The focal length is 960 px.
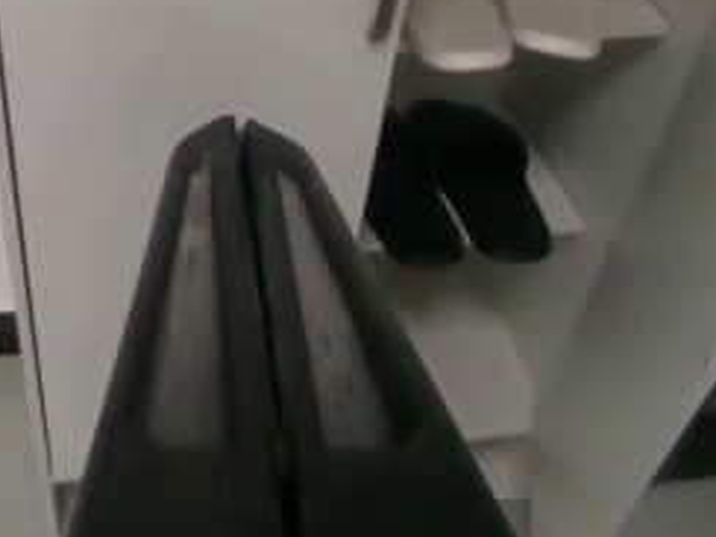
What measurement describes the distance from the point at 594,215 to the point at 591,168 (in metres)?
0.04

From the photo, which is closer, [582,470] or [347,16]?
[347,16]

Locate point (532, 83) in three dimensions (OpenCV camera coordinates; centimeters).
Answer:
(17.4, -19.1, 102.8)

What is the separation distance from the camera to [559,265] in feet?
3.39

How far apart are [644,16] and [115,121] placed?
454 millimetres

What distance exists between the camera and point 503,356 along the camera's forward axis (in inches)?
44.99

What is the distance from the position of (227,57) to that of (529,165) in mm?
491

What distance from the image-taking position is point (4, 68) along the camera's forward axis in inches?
21.35

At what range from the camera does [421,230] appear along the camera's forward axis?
3.011 ft

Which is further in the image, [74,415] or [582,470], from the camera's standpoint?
[582,470]

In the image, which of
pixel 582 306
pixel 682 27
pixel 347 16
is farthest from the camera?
pixel 582 306

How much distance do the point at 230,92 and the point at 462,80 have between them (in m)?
0.48

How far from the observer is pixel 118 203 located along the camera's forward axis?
0.67 meters

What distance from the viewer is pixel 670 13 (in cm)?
81.7

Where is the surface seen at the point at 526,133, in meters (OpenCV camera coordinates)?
(0.171, -0.143, 1.053)

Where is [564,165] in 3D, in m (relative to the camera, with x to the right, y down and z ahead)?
(0.197, -0.102, 0.994)

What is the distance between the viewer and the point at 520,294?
112.2cm

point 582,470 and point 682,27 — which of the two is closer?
point 682,27

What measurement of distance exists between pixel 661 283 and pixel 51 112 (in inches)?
21.67

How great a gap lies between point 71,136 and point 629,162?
19.97 inches

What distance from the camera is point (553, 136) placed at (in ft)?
3.29

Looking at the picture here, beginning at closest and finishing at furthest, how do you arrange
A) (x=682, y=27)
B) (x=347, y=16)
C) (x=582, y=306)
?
(x=347, y=16) → (x=682, y=27) → (x=582, y=306)

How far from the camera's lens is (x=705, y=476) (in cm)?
131.0
